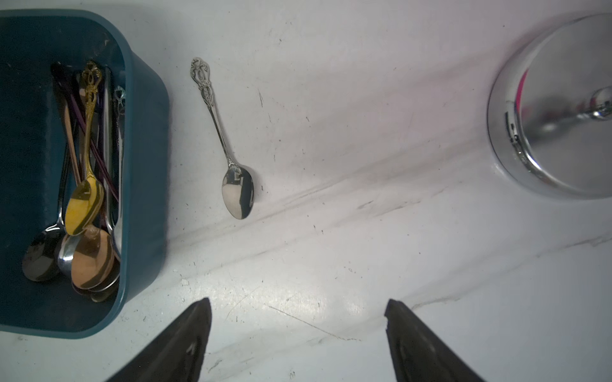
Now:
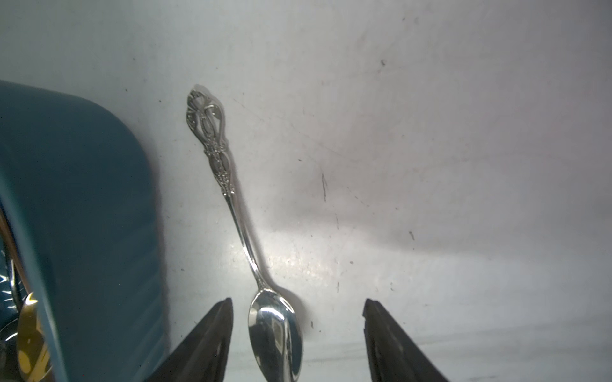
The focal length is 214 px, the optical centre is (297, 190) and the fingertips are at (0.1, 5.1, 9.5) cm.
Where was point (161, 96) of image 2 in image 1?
[177, 64]
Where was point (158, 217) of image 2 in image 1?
[169, 131]
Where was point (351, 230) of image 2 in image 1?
[277, 121]
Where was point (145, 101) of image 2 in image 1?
[169, 67]
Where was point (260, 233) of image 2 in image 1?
[228, 131]
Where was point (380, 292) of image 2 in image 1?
[297, 156]
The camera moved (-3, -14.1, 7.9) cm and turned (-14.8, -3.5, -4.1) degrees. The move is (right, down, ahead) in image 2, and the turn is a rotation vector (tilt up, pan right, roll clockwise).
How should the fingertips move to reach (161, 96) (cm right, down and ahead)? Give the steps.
Same point in image 1: (177, 64)
Lens distortion: small, but non-square pixels can throw off triangulation
Depth ≈ 11.3 cm
Right of the camera ≈ -7.2 cm
Down from the camera ≈ -4.6 cm
Offset = (right, down, depth) − fingertips = (-7.2, -4.6, 11.3) − (0.1, 5.1, 9.5) = (-7.3, -9.7, 1.8) cm
Between the fingers? no
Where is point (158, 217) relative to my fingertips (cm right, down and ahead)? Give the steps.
Same point in image 1: (169, 131)
Lens distortion: small
Without the rotation = (169, 131) rotated by (14.8, 3.5, 4.1) degrees = (179, 59)
Disparity in y = 59 − 217 = -158 px
Pixels from centre = 59 − 190 = -131 px
Depth = (focal length × move down − pixels from centre × move ahead) ÷ disparity = (214 × (-14.1) − (-131) × 7.9) ÷ (-158) = (-3017.4 − (-1034.9)) ÷ (-158) = -1982.5 ÷ (-158) = 12.5 cm
Right of the camera = (x − centre x) × depth ÷ focal length = (158 − 297) × 12.5 ÷ 214 = -8.1 cm
Down from the camera = (y − centre y) × depth ÷ focal length = (217 − 190) × 12.5 ÷ 214 = 1.6 cm
Offset = (right, down, depth) − fingertips = (-8.1, 1.6, 12.5) − (0.1, 5.1, 9.5) = (-8.2, -3.5, 3.0) cm
Between the fingers? no
